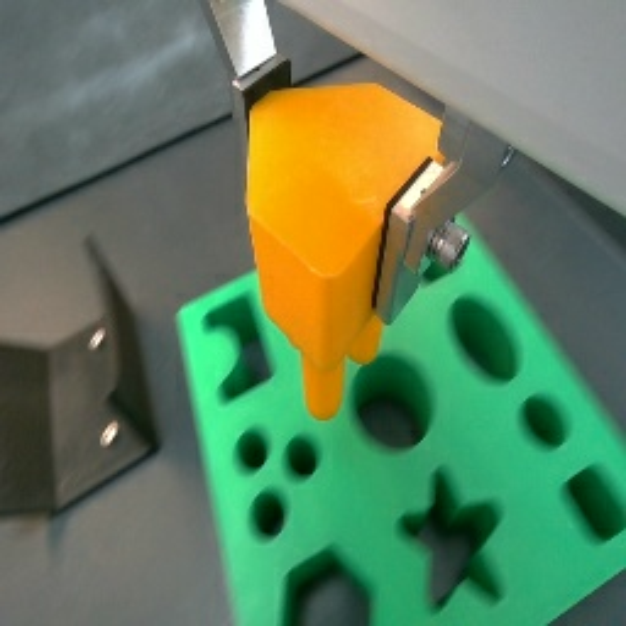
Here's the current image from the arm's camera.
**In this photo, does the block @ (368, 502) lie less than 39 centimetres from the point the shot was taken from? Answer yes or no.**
Yes

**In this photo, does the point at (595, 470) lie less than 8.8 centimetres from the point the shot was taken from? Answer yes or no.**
No

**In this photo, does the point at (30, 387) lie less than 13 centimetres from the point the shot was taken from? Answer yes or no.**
No

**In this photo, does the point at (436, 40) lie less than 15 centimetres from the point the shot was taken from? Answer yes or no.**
Yes

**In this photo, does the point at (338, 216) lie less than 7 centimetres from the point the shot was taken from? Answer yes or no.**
No

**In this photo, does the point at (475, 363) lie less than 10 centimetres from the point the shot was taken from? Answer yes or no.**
No

